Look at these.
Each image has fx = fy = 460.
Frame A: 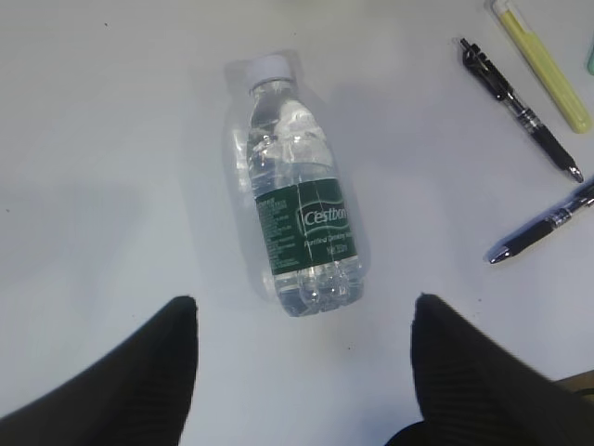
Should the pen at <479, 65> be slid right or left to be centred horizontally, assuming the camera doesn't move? left
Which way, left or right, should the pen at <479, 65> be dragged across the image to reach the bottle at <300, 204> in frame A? left
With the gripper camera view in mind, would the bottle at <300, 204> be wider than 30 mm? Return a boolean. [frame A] true
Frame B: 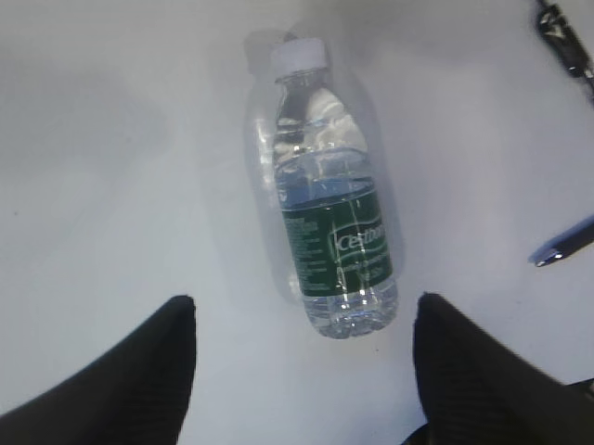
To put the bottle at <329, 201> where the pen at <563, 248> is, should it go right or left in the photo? right
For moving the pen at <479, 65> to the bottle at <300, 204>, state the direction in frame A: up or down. down
